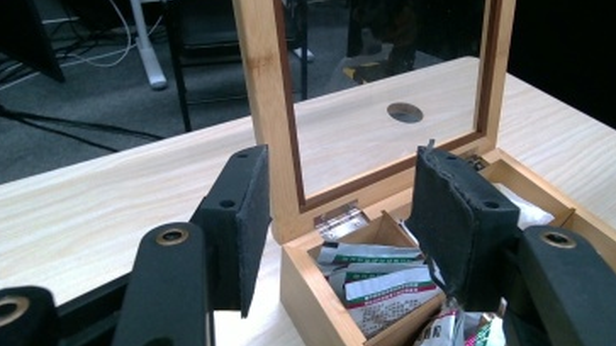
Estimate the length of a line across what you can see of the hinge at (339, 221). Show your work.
Physical size ≈ 3.6 cm
Opposite edges: (319, 232), (362, 210)
Size in the image = √((362 - 319)² + (232 - 210)²) = 48 px
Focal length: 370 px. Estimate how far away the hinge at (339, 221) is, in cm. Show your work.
Distance from the camera = focal length · physical size / size in the image = 370 · 3.6 / 48 = 27.8 cm
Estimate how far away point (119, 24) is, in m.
1.963
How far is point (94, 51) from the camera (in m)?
1.847
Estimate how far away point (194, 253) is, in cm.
6.5
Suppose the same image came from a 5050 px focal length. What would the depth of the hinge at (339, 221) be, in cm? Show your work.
Distance from the camera = focal length · physical size / size in the image = 5050 · 3.6 / 48 = 378.8 cm
